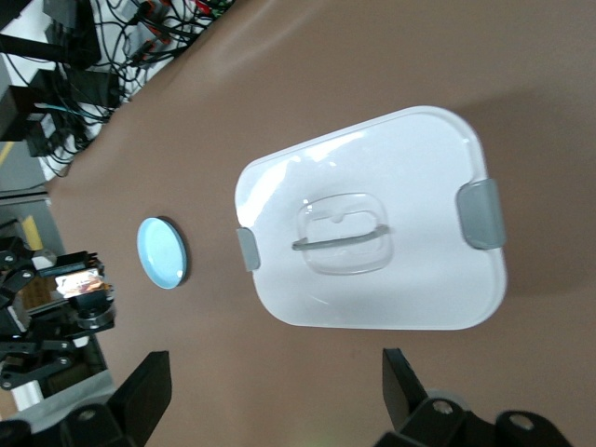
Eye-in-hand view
Depth-wise, of the spot at pixel (173, 33) and the spot at pixel (316, 92), the nearer is the spot at pixel (316, 92).
The distance between the camera and the spot at pixel (220, 313) comes out to 83.6 cm.
Of the pair the spot at pixel (125, 394) and the spot at pixel (281, 141), the one farther out is the spot at pixel (281, 141).
Of the spot at pixel (188, 79) and the spot at pixel (129, 217), the shallower in depth is the spot at pixel (188, 79).
Taking depth into account, the spot at pixel (281, 141) and the spot at pixel (129, 217) are 56.1 cm apart.
